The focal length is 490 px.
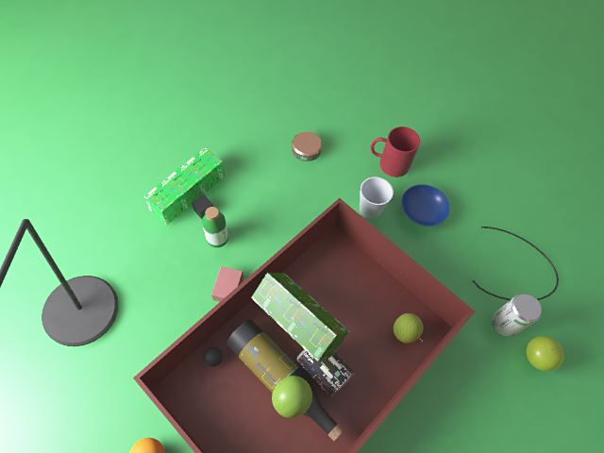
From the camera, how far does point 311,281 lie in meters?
1.19

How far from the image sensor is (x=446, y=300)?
1.09 metres

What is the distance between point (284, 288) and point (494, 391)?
20.90 inches

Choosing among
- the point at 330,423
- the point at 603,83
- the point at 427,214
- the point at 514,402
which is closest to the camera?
the point at 330,423

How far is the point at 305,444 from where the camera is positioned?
1.01m

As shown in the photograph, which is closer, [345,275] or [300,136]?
[345,275]

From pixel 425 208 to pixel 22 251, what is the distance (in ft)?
3.38

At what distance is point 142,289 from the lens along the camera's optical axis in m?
1.16

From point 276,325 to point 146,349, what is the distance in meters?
0.30

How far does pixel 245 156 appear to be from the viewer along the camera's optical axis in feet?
4.47

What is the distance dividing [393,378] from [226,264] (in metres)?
0.47

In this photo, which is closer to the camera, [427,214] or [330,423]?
[330,423]

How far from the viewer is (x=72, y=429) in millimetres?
1007

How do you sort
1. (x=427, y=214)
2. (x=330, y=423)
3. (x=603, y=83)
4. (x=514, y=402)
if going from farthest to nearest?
(x=603, y=83) → (x=427, y=214) → (x=514, y=402) → (x=330, y=423)

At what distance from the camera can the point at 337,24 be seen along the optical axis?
1.65 metres

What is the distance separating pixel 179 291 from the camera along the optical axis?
3.815 ft

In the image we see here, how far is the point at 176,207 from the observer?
1.23m

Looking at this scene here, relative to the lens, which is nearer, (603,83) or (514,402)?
(514,402)

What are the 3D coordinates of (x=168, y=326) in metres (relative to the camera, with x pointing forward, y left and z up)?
(1.121, 0.308, -0.230)

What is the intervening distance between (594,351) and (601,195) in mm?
463

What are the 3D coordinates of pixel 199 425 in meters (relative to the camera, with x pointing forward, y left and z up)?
(1.020, 0.215, -0.417)

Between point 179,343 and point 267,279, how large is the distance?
0.22m

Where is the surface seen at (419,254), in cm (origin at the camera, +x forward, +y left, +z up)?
(124.2, -30.1, -7.1)
